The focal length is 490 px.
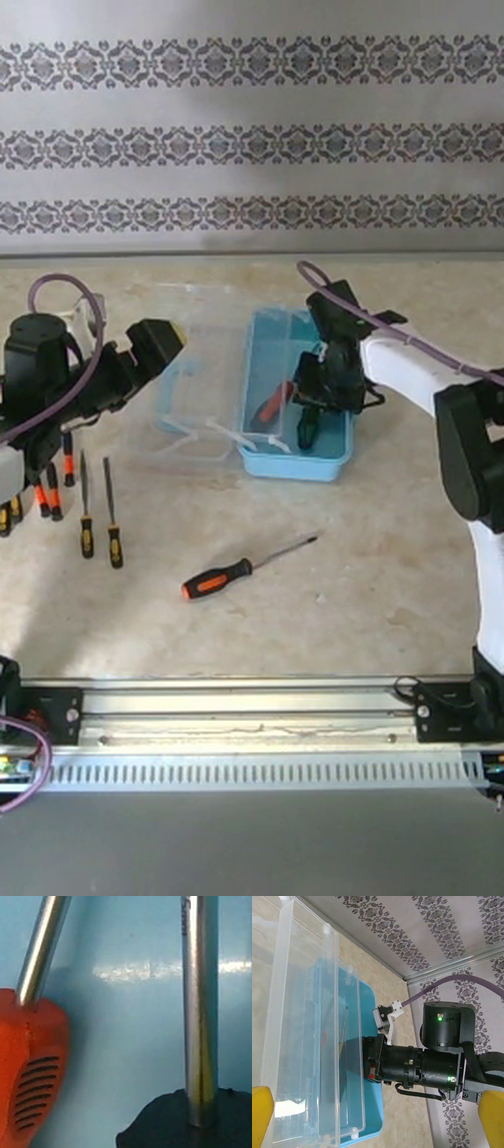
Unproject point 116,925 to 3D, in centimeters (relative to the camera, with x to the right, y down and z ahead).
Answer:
(-0.2, -1.9, 9.5)

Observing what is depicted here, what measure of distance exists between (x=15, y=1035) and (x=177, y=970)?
0.032 m

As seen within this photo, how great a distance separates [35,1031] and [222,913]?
1.61 inches

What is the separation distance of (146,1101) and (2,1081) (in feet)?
0.099

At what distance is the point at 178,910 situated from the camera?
89 mm

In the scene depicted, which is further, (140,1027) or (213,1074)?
(140,1027)

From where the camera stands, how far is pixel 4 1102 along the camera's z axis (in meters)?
0.097

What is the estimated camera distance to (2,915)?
10.5cm

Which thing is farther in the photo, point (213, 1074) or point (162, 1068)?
point (162, 1068)

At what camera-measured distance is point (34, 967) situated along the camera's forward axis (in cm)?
9.7

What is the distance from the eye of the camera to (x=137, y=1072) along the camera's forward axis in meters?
0.104

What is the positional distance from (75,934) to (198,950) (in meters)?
0.035

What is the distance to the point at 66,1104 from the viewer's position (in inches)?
4.46

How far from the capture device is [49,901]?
0.094 metres

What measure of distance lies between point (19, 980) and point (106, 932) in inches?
0.77

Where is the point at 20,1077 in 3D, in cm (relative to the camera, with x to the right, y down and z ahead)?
(-1.9, 1.0, 9.6)

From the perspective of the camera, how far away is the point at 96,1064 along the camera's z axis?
0.352ft

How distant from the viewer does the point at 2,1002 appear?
97 mm

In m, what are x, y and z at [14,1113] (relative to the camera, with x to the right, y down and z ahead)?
(-0.021, 0.018, 0.100)

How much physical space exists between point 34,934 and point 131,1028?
27mm
